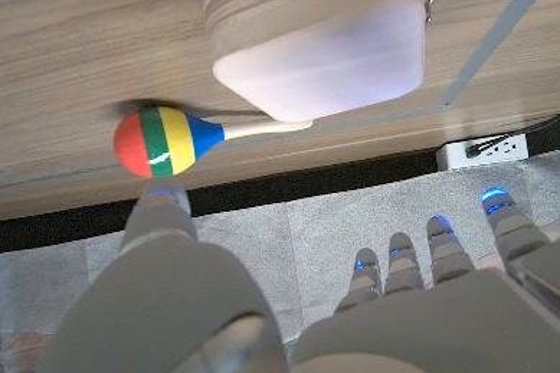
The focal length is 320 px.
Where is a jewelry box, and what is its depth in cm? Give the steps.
Position in the image: (318, 23)
Endpoints: (206, 29), (425, 29)
Size in the image = 425 - 206 = 219 px
True size: about 9.6 cm
Distance from the camera = focal length * true size / size in the image = 320 * 9.6 / 219 = 14.0 cm
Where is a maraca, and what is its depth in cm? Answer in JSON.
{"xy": [174, 141], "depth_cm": 26.9}
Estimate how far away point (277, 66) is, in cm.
14.8
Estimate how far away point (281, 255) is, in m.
0.62
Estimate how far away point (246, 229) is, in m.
0.63
